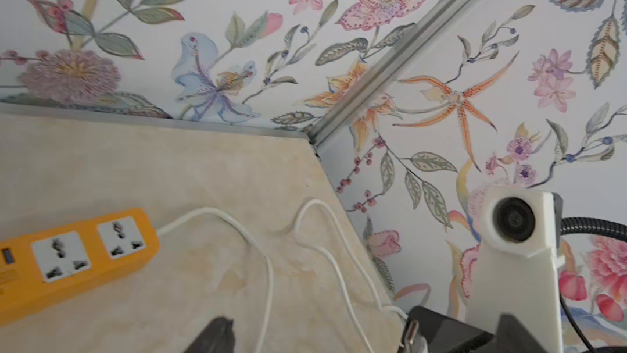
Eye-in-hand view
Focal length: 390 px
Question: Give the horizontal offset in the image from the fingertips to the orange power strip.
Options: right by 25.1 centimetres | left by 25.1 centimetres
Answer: left by 25.1 centimetres

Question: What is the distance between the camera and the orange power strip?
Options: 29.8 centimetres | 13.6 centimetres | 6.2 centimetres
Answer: 29.8 centimetres

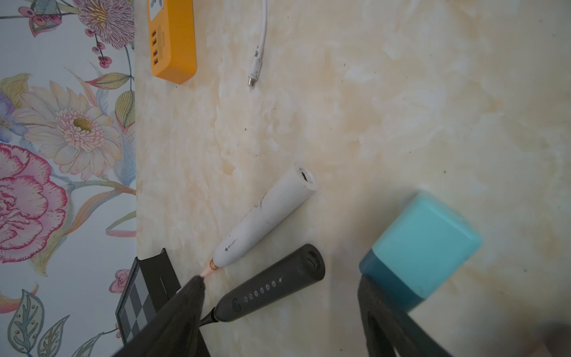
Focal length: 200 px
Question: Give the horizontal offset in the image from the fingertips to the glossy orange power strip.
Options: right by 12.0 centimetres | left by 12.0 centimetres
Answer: left by 12.0 centimetres

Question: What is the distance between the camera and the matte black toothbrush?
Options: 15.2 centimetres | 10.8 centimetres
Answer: 15.2 centimetres

